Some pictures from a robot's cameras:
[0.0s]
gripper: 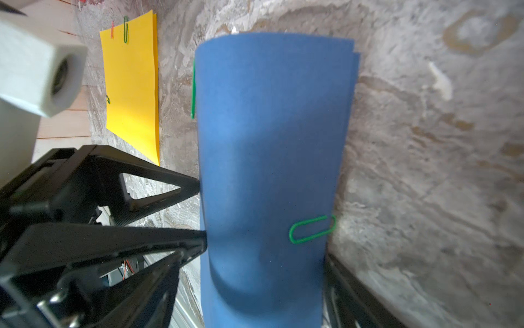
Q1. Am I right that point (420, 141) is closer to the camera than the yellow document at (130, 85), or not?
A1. yes

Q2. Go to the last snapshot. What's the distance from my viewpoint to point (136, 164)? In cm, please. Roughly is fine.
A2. 14

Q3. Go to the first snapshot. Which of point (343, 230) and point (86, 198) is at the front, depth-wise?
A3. point (343, 230)

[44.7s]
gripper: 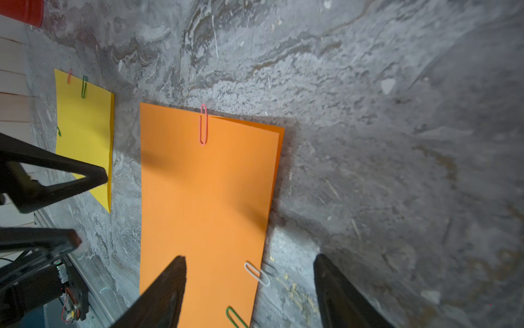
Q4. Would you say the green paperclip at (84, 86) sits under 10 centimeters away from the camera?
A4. no

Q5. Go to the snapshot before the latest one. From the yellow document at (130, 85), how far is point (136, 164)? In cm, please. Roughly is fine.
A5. 16

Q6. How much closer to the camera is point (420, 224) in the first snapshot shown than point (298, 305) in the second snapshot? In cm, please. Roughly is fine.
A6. 4

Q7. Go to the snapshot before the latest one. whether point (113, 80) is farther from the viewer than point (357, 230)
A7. yes

